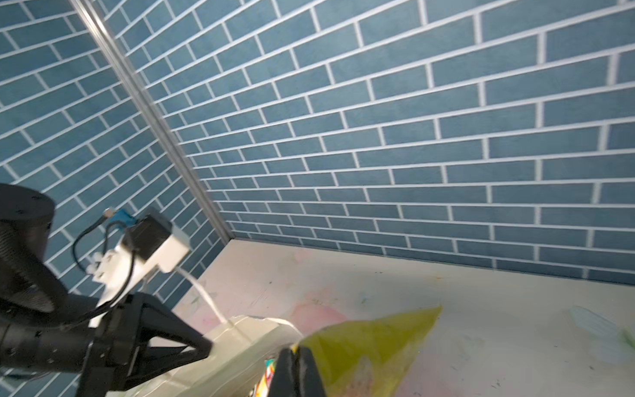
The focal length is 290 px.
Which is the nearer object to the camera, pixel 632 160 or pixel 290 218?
pixel 632 160

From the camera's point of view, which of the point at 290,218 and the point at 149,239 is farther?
the point at 290,218

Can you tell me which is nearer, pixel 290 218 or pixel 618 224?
pixel 618 224

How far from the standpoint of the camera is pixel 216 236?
1000 millimetres

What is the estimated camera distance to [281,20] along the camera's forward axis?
19.21 inches

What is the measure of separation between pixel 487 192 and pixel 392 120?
192 millimetres

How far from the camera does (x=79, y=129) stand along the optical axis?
2.144 feet

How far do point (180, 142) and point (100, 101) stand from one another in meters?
0.216

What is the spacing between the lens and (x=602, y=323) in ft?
1.505

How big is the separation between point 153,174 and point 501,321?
0.871m

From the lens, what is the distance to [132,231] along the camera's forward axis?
225 mm

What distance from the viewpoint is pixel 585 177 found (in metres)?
0.439

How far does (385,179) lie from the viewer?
1.935 ft

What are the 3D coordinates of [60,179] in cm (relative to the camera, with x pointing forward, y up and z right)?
(62.3, 4.1, -59.8)

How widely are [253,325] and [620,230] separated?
0.535 m

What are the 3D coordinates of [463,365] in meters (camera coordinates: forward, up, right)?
(0.470, -0.240, 0.222)

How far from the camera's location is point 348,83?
0.504m
